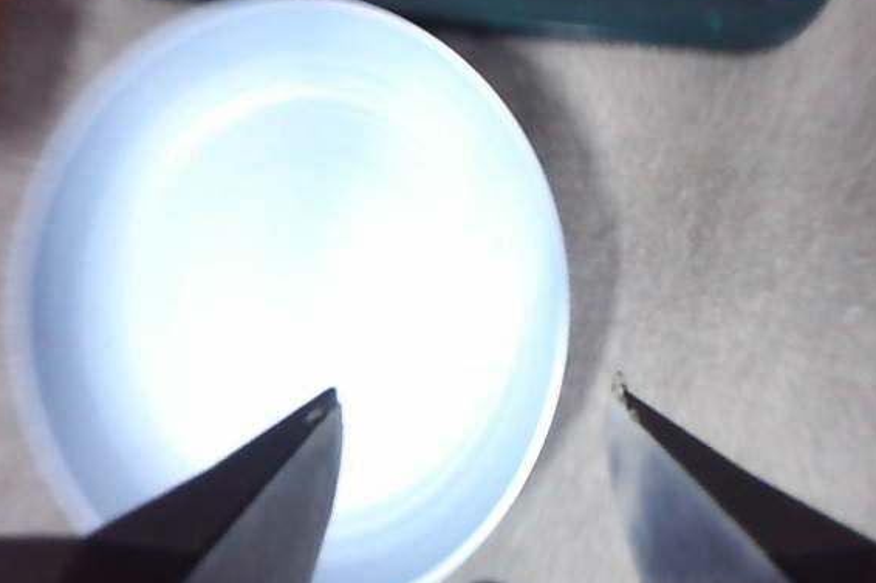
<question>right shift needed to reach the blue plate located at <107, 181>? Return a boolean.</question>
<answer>false</answer>
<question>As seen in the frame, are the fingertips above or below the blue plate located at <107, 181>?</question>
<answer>The fingertips appear below the blue plate located at <107, 181> in the frame.</answer>
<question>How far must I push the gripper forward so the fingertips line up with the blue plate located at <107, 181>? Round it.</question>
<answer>Roughly 16 cm ahead of the tips.</answer>
